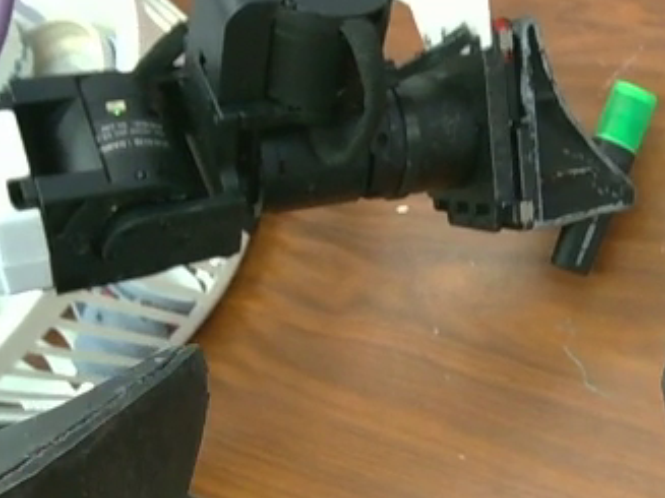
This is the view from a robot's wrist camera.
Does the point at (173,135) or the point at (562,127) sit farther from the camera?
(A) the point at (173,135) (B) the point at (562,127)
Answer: (B) the point at (562,127)
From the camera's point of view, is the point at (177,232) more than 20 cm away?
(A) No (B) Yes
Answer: (B) Yes
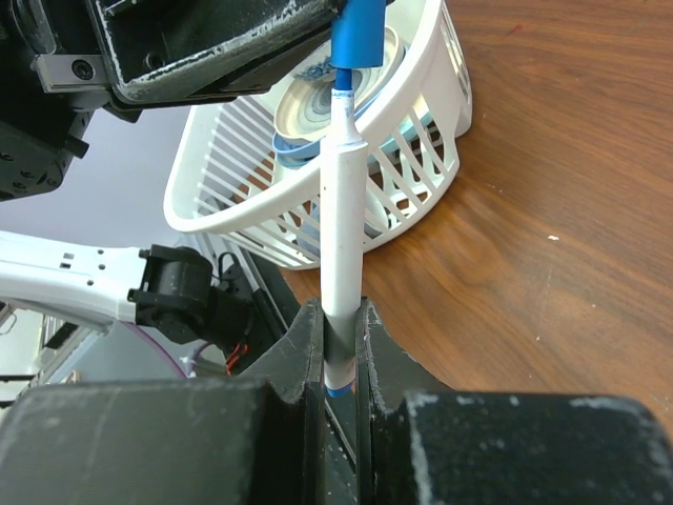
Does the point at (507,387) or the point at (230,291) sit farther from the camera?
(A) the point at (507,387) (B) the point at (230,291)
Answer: (B) the point at (230,291)
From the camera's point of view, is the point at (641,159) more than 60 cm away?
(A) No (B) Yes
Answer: (A) No
